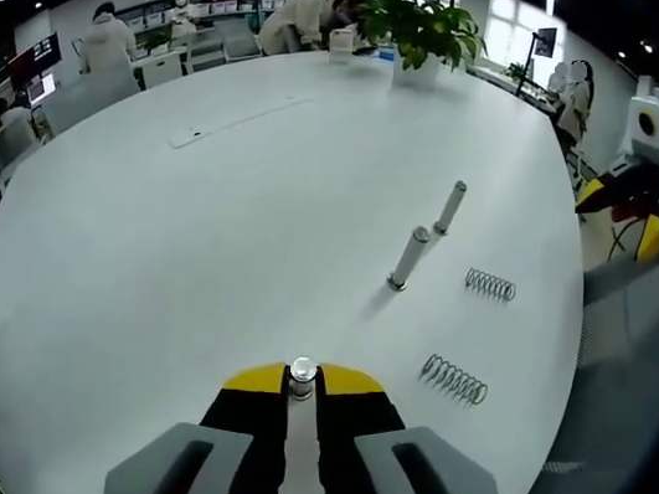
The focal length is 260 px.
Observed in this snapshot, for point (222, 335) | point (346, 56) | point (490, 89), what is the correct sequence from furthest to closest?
1. point (490, 89)
2. point (346, 56)
3. point (222, 335)

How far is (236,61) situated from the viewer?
1.560m

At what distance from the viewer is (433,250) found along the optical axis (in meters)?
0.233

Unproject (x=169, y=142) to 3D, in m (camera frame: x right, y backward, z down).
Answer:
(-0.255, -0.341, -0.171)

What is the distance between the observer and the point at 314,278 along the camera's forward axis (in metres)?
0.203

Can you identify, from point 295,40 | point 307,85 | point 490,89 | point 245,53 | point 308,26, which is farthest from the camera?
point 245,53

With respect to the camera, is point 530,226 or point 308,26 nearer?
point 530,226

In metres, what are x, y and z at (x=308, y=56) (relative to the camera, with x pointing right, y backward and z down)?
(-0.073, -0.912, -0.821)

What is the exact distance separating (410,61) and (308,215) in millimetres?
630

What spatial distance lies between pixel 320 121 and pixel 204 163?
0.679 ft

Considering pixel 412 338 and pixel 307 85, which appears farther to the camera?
pixel 307 85

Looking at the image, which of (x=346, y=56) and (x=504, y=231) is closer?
(x=504, y=231)

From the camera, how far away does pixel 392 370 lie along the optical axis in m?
0.160

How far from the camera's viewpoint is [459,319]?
18.8 centimetres

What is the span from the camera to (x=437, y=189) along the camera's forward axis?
30.0cm

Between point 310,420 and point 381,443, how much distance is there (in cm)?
10.1

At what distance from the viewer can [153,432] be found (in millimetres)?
109

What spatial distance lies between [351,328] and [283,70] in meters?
0.811

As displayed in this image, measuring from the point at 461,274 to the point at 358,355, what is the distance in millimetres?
123

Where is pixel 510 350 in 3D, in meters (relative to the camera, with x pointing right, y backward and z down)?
(0.154, -0.169, 0.086)

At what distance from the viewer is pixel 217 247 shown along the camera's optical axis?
0.703ft

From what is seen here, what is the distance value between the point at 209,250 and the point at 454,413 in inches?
9.24

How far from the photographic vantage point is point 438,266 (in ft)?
0.726
